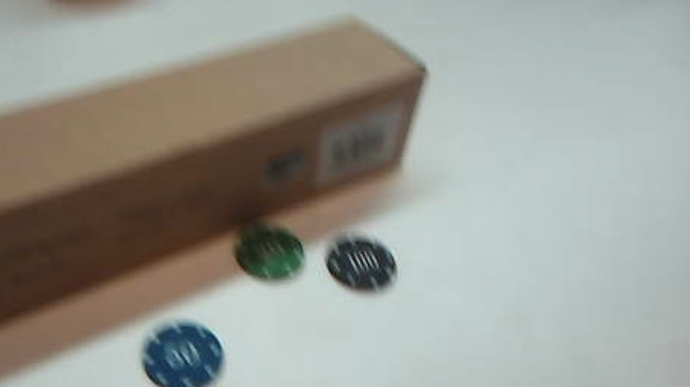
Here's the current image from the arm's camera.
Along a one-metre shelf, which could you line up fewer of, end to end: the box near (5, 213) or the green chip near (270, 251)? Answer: The box.
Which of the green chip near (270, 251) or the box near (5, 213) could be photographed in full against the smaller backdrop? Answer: The green chip.
